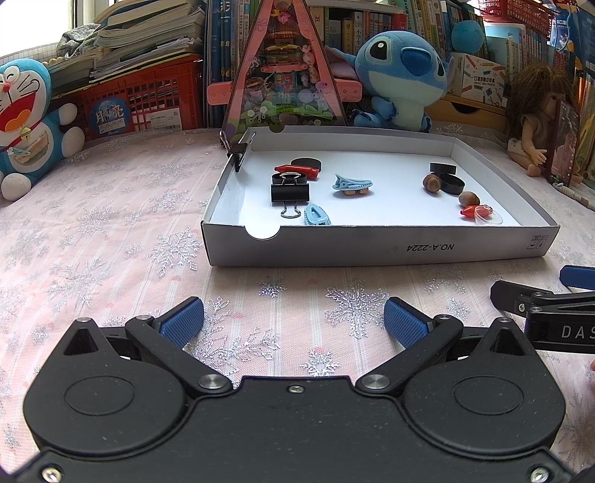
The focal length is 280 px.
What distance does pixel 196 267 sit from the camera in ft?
0.59

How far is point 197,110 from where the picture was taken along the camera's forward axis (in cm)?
42.8

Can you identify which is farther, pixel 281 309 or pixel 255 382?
pixel 281 309

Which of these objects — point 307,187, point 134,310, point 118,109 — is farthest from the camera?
point 118,109

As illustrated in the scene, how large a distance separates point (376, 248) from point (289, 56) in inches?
11.95

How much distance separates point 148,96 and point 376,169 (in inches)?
15.84

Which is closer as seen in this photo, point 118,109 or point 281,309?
point 281,309

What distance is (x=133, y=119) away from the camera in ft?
1.39

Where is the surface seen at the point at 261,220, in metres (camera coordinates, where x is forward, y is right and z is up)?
(0.222, -0.027, 0.011)

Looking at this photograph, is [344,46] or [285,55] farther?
[344,46]

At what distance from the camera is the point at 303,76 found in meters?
0.34

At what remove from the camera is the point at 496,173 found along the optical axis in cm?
26.6

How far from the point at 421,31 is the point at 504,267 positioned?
0.51m

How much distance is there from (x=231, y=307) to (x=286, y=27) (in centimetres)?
34.8

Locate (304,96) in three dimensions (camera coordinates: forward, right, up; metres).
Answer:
(0.356, 0.012, 0.192)

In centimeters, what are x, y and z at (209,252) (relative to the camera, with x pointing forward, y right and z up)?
(17.3, -5.6, -1.2)

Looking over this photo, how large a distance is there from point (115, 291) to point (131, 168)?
0.748 feet

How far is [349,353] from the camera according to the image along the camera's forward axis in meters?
0.13

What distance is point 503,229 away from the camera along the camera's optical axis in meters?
0.17

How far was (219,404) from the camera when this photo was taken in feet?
0.17

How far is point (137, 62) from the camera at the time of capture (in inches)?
13.44

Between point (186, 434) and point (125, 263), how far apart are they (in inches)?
6.94

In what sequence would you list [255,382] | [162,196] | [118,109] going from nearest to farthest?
[255,382]
[162,196]
[118,109]
